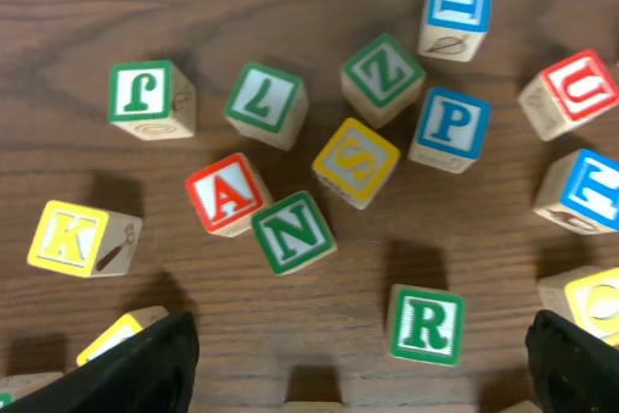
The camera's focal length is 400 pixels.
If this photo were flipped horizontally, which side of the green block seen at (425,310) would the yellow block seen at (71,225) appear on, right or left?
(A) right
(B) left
(A)

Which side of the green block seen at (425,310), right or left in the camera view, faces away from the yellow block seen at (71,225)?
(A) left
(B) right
(B)

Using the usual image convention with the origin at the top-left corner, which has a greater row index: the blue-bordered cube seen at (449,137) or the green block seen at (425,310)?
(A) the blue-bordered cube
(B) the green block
(B)

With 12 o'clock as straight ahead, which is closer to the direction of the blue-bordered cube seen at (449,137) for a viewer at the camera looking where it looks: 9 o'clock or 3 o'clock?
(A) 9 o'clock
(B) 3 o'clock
(B)

